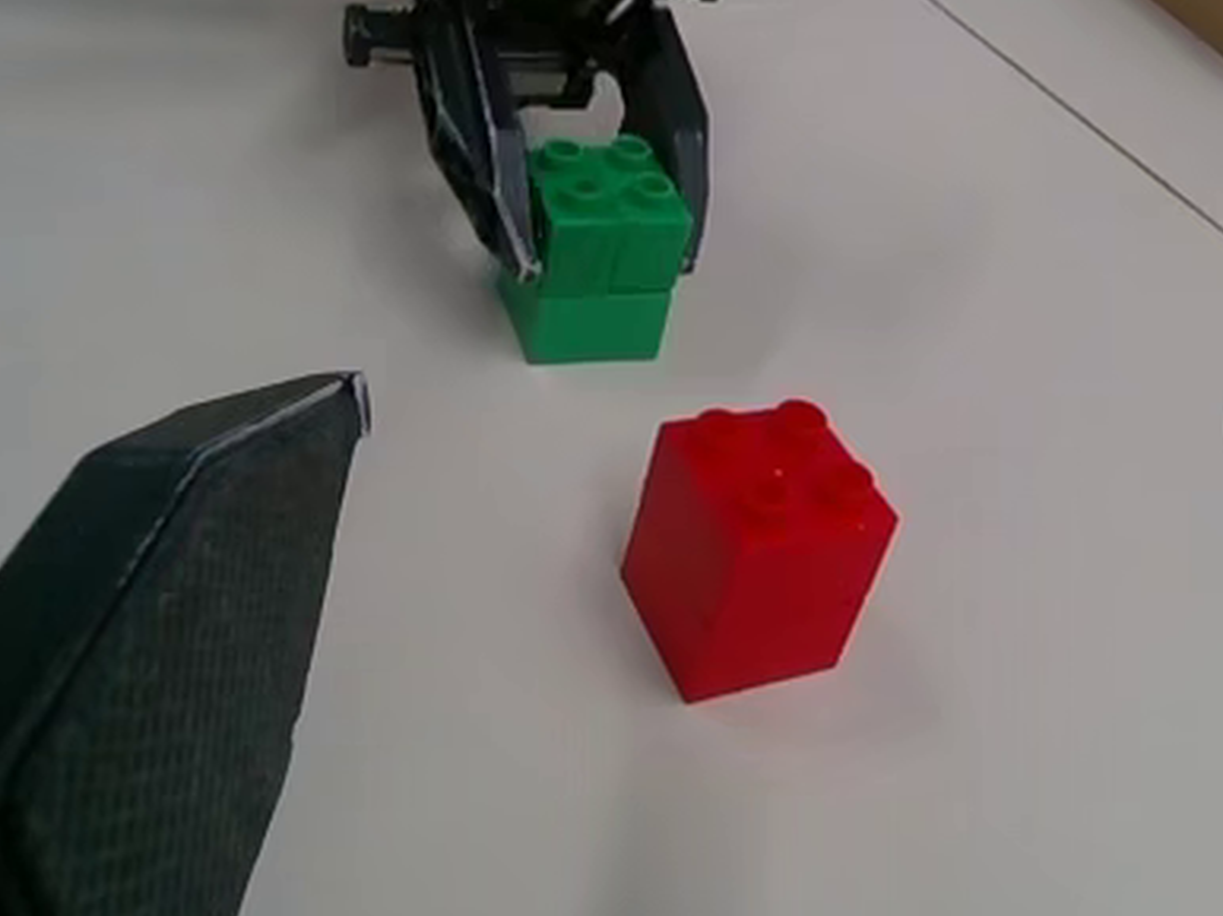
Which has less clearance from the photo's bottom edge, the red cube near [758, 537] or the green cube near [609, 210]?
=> The red cube.
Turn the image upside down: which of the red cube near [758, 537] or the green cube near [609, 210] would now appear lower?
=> The green cube.
